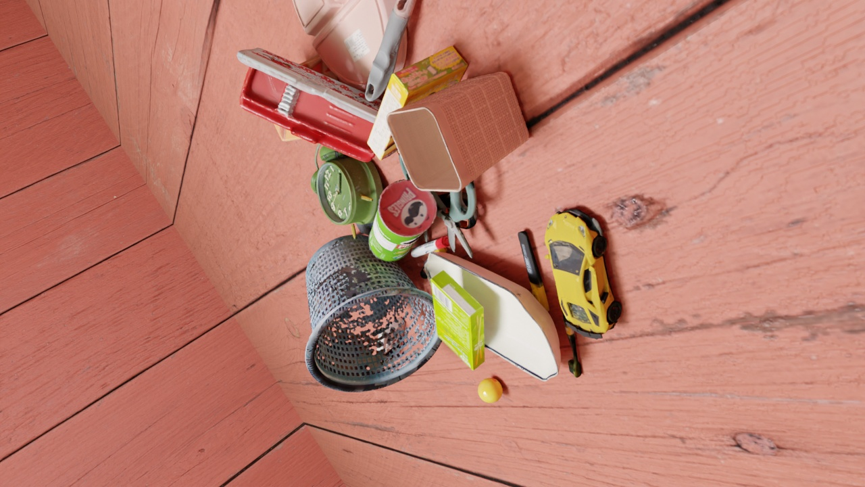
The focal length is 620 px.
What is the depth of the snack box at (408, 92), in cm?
71.3
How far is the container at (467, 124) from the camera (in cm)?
64.6
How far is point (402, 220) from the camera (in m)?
0.825
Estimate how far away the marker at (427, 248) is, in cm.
91.9
